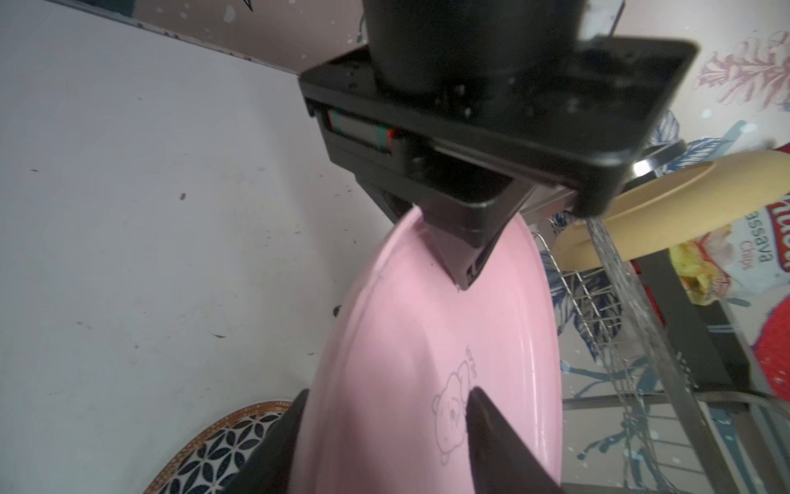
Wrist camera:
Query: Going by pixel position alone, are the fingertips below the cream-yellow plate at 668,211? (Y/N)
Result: Y.
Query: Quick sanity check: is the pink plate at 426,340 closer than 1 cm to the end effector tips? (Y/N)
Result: N.
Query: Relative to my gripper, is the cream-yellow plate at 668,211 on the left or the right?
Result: Right.
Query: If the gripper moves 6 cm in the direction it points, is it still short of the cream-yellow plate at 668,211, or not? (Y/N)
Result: Y.
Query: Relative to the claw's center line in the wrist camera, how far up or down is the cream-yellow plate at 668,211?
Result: 1.0 cm up.
